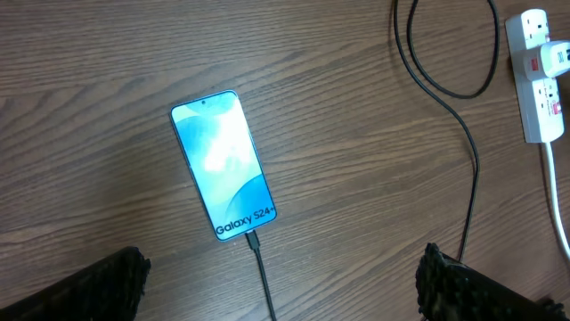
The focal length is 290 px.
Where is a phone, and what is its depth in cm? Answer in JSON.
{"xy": [208, 119], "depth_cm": 31.5}
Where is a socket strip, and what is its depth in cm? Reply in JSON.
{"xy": [527, 25], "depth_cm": 43.3}
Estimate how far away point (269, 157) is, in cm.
34.6
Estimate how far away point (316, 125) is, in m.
0.36
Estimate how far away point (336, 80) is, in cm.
36.9
